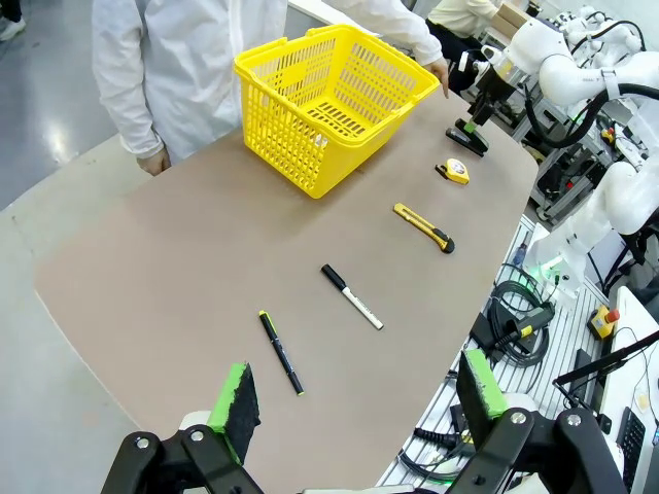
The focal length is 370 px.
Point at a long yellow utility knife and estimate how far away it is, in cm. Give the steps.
Pixel: (445, 242)
Opposite edges: (397, 204), (452, 249)
Apparent size = √((452 - 397)² + (249 - 204)²) = 71 px
Actual size ≈ 14.2 cm
Depth = focal length × actual size / apparent size = 370 × 14.2 / 71 = 74.0 cm
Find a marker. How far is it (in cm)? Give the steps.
Pixel: (327, 272)
Opposite edges: (323, 266), (380, 328)
Apparent size = √((380 - 323)² + (328 - 266)²) = 84 px
Actual size ≈ 13.7 cm
Depth = focal length × actual size / apparent size = 370 × 13.7 / 84 = 60.3 cm
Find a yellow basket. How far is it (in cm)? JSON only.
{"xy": [327, 95], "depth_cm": 83.0}
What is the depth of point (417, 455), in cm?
64.0
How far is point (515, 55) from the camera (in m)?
0.64
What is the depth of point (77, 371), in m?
1.16
